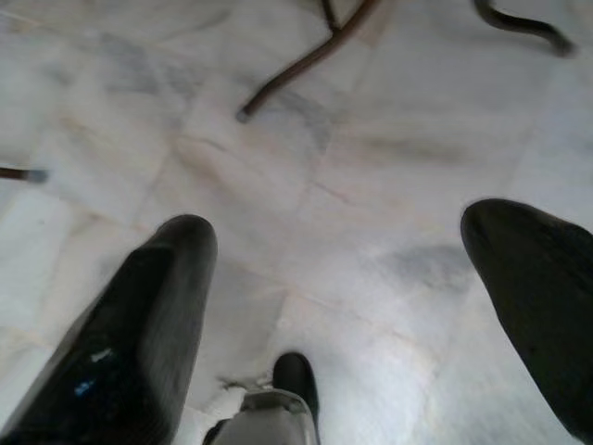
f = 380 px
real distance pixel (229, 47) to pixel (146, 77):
197 mm
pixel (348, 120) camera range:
725 mm
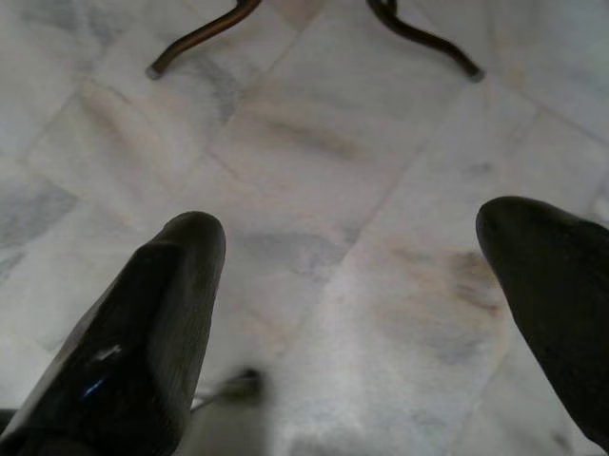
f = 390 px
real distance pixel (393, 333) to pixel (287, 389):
197 mm
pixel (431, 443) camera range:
613 mm
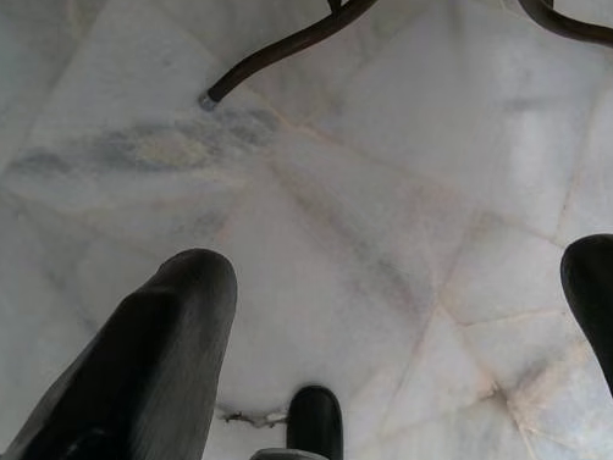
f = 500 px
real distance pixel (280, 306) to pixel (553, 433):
394 mm
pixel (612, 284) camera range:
83 mm
